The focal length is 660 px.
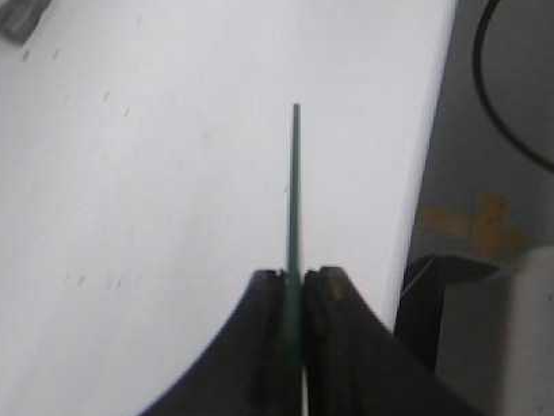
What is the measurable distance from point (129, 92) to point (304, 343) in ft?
0.85

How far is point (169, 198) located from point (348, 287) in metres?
0.22

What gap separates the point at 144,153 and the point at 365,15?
0.483 feet

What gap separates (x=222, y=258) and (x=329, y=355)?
0.22 m

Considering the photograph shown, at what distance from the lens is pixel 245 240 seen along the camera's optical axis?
1.046 ft

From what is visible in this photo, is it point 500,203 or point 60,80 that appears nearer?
point 60,80

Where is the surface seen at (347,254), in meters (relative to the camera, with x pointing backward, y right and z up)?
(-0.320, 0.034, -0.022)

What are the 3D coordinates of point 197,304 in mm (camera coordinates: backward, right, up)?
(-307, -36, -43)

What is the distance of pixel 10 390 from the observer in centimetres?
29.0

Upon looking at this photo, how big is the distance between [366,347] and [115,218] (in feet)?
0.80

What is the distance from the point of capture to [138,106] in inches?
13.43

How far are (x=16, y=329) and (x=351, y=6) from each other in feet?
0.79

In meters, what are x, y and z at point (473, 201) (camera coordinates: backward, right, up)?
(-1.168, 0.347, 0.012)

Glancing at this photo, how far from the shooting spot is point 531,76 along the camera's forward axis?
1.28 meters

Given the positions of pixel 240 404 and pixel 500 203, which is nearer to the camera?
pixel 240 404

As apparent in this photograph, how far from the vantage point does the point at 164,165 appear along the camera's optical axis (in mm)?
330

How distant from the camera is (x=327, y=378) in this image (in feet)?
0.30

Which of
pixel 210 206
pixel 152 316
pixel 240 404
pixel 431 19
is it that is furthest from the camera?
pixel 431 19

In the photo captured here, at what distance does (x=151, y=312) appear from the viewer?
0.998 feet

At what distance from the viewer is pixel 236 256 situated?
0.32 metres

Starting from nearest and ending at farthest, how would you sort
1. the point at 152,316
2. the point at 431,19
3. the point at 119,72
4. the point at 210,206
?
the point at 152,316 < the point at 210,206 < the point at 119,72 < the point at 431,19

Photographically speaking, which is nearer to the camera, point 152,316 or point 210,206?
point 152,316

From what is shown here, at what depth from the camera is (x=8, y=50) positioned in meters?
0.35
